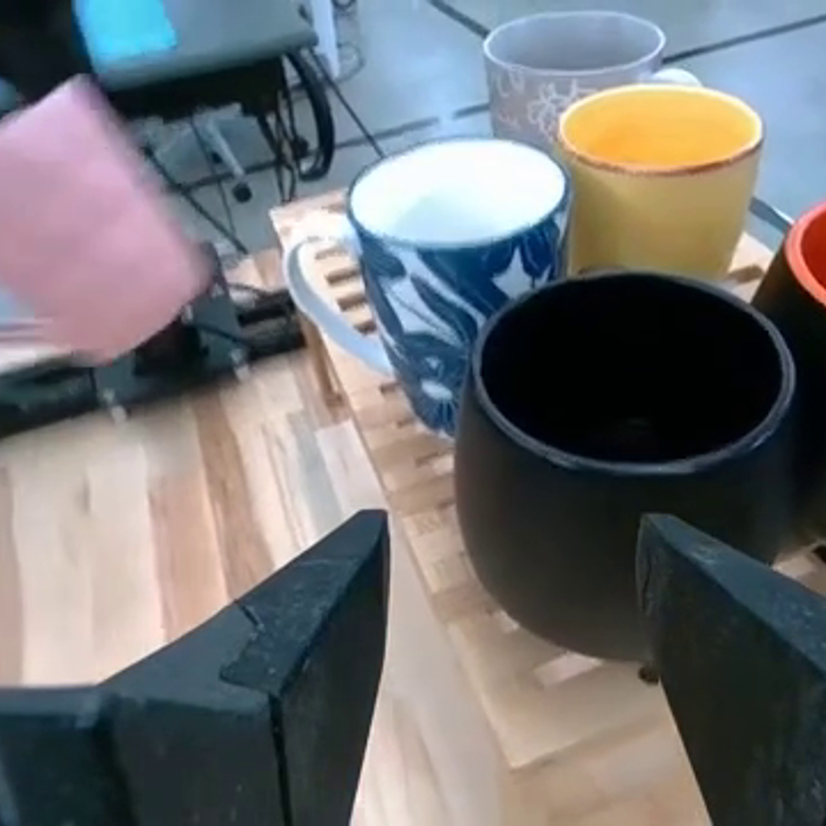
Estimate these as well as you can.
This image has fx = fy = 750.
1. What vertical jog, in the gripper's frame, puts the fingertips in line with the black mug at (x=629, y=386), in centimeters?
down by 2.5 centimeters
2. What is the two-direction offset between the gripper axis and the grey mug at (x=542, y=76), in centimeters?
right by 4.1 centimeters; up by 8.6 centimeters
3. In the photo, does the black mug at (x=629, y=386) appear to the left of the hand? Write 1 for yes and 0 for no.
0
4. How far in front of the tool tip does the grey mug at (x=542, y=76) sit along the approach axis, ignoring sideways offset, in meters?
about 0.338 meters
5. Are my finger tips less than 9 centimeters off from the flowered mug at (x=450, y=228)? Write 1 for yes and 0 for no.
0
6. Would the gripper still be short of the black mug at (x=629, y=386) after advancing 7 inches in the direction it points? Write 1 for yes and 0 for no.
0
